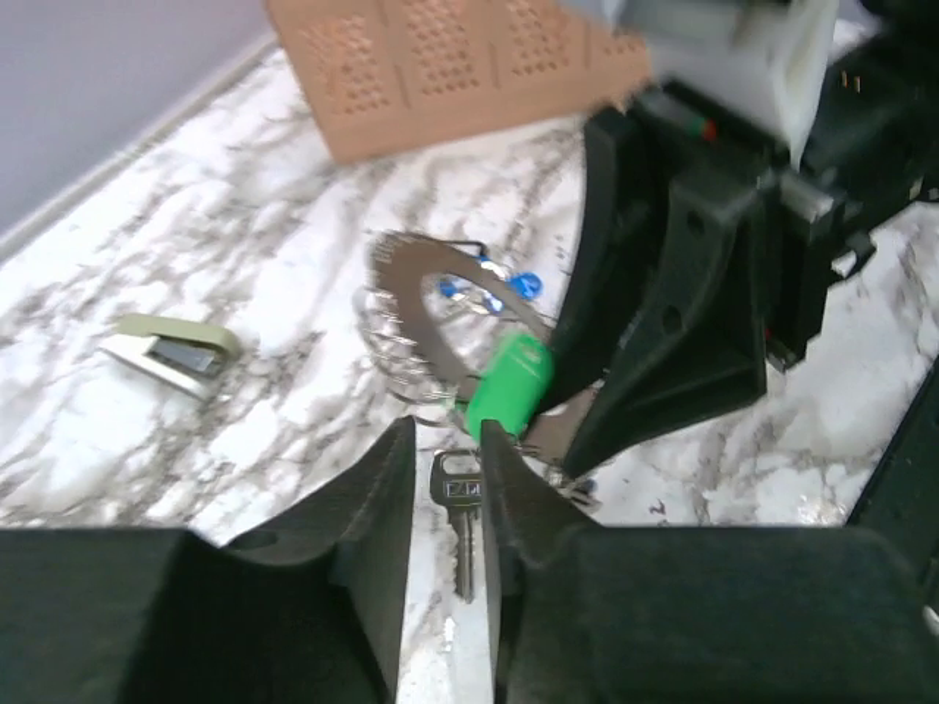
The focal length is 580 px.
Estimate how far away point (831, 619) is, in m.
0.030
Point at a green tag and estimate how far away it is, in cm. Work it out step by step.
Pixel: (517, 377)
Edges: (483, 377), (536, 406)
Span in the image = √((536 - 483)² + (406 - 377)²) = 60 px
Actual span ≈ 2.4 cm
Distance from the camera = focal length · actual span / span in the image = 580 · 2.4 / 60 = 23.2 cm
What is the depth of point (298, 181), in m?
0.550
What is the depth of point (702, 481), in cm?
37.2
